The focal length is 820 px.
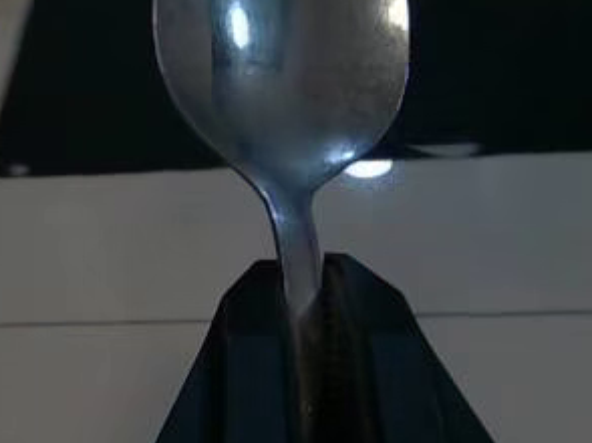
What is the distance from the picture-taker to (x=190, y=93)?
124 mm

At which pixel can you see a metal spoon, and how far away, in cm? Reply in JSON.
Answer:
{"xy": [282, 11], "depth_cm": 11.8}

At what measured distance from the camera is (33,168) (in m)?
1.001

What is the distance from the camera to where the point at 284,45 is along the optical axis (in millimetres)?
118

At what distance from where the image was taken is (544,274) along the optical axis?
0.891 m

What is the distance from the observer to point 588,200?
3.078ft

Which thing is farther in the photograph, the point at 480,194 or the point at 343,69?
the point at 480,194

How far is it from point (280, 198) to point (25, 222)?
897mm

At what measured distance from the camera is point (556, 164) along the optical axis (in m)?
0.967

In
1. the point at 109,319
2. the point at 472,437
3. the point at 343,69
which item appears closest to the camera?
the point at 472,437

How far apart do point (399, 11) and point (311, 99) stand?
23 mm

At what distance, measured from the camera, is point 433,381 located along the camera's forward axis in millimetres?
82

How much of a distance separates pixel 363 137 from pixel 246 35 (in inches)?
0.89

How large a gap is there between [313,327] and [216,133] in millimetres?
43

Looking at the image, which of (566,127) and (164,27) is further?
(566,127)

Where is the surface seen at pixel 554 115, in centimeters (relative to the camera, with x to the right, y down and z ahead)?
(30.3, -12.6, 100.4)

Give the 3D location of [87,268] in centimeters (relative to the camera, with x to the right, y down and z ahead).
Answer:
(-23.6, 5.3, 91.3)

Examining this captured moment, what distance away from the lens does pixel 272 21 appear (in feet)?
0.387
